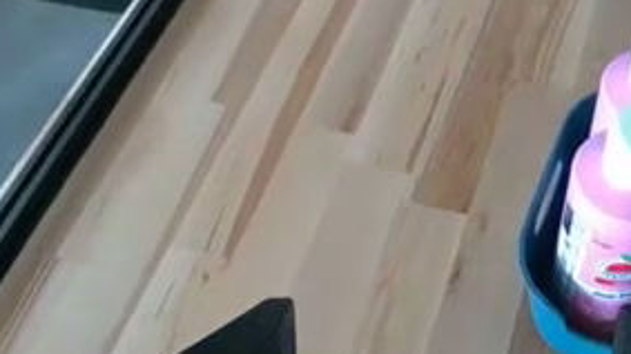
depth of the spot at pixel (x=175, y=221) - 48.1 centimeters
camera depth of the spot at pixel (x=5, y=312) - 46.2 centimeters
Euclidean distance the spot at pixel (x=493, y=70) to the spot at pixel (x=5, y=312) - 35.9 centimeters
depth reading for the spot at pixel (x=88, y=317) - 44.9 centimeters
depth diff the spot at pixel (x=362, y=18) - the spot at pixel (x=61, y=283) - 9.6 centimeters
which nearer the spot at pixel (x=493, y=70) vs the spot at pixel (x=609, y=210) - the spot at pixel (x=609, y=210)
